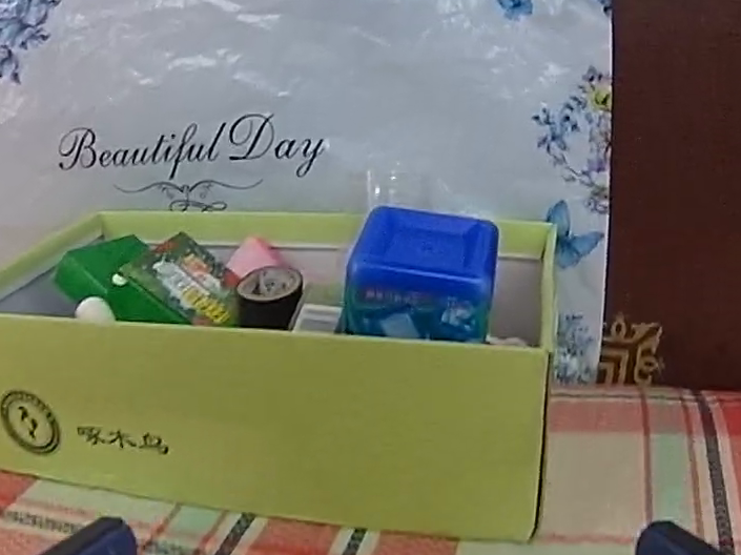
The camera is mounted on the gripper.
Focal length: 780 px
Query: Could a parallel gripper set to 40 mm close around the blue square container seen at (418, 273)? Answer yes or no.
Result: no
Query: Which is nearer to us in this shot, the light green cardboard box seen at (342, 430) or the floral plastic sheet seen at (435, 68)?
Result: The light green cardboard box is closest.
Query: What's the depth to the blue square container seen at (418, 273)? No need to be exact.
Result: Maybe 283 mm.
